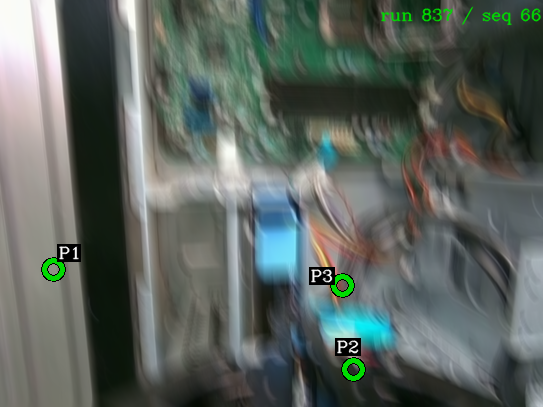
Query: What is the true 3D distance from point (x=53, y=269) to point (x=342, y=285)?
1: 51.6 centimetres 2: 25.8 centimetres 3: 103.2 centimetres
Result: 2: 25.8 centimetres
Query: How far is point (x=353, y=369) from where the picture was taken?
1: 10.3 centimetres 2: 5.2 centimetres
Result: 1: 10.3 centimetres
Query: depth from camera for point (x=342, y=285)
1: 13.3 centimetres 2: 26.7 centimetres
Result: 2: 26.7 centimetres
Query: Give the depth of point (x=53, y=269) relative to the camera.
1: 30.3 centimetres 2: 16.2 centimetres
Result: 1: 30.3 centimetres
